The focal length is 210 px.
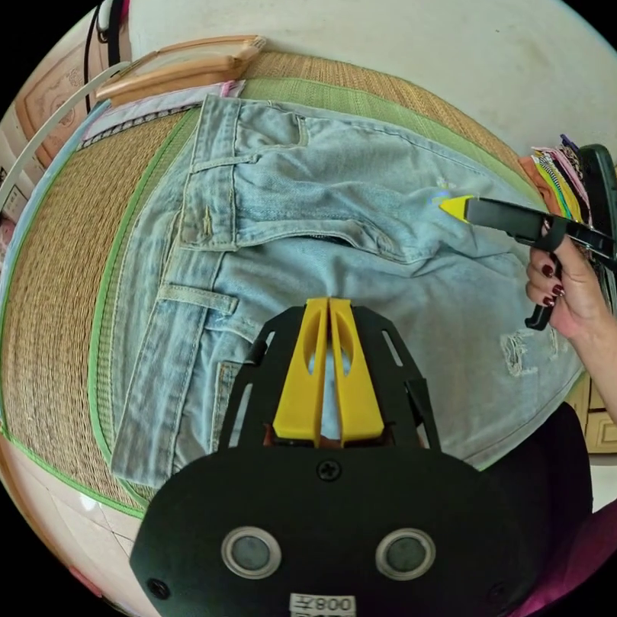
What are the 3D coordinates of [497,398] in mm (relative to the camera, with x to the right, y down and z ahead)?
(266, 131, 214)

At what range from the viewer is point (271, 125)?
0.818 ft

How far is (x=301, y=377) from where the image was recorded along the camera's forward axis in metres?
0.078

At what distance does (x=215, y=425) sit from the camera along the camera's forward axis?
15.8cm

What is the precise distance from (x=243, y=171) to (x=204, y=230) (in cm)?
8.2

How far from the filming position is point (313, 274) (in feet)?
0.681

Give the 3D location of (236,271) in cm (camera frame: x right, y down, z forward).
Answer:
(-6.8, -3.4, 19.3)

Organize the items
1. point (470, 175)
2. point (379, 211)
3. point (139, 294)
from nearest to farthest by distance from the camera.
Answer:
point (139, 294) < point (379, 211) < point (470, 175)

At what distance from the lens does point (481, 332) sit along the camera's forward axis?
9.20 inches

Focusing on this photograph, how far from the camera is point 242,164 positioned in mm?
215

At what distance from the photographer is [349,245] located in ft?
0.713

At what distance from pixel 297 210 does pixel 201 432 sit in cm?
23.3

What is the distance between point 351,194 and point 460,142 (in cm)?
52.8

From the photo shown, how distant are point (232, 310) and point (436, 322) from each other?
221mm

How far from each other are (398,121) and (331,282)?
45.9cm

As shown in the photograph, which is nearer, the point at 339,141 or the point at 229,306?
the point at 229,306

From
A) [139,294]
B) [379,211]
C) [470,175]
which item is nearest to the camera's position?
[139,294]

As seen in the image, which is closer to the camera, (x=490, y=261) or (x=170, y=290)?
(x=170, y=290)

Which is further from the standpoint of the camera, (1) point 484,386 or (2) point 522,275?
(2) point 522,275

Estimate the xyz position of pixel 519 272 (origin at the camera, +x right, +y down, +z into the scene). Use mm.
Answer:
(390, -68, 272)

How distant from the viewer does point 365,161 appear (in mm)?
256

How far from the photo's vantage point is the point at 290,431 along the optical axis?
0.202ft

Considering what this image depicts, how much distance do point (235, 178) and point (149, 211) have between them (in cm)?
11.0
